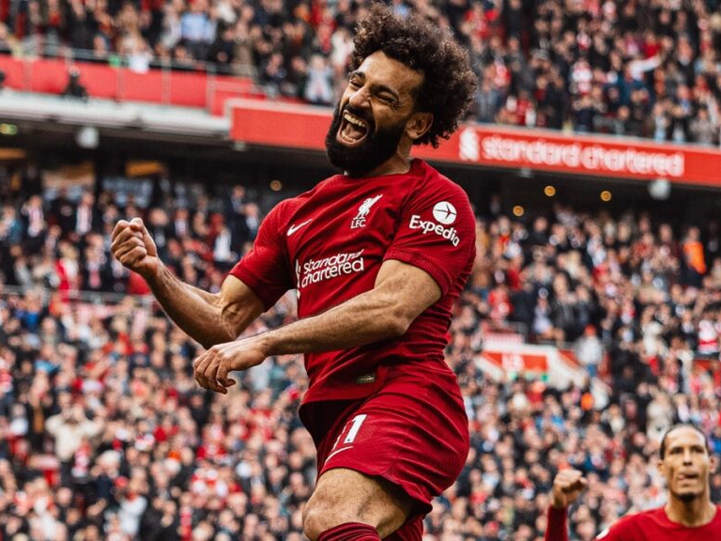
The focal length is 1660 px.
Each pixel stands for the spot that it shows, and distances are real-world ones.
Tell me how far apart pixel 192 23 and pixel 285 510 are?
12.1 meters

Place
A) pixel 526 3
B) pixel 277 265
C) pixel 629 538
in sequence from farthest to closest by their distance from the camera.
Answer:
pixel 526 3 > pixel 629 538 > pixel 277 265

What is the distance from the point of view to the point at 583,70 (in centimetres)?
3055

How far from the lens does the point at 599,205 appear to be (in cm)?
3287

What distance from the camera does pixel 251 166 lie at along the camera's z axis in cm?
3076

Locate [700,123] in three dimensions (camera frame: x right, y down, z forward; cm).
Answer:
(648, -280, 3150)

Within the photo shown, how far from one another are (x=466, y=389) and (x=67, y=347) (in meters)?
5.32

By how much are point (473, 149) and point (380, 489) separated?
25.0 metres

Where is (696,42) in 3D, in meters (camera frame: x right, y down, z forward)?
(6.65, -4.51, 32.77)

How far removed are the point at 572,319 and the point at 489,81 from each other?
204 inches

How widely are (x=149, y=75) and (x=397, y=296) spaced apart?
74.7 ft

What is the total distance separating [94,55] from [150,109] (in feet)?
4.55

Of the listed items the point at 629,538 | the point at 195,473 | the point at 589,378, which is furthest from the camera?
the point at 589,378

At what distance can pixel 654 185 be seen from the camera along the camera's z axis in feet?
104

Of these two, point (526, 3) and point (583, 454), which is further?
point (526, 3)

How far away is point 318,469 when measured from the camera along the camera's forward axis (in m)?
5.63

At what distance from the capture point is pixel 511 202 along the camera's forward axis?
32574 millimetres

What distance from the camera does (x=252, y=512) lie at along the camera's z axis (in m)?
17.5

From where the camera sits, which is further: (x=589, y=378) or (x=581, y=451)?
(x=589, y=378)

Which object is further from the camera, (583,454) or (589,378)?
(589,378)

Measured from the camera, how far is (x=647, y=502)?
66.8 feet

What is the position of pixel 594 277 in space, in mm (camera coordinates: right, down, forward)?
(3954, 119, 27927)

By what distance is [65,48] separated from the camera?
87.7 ft
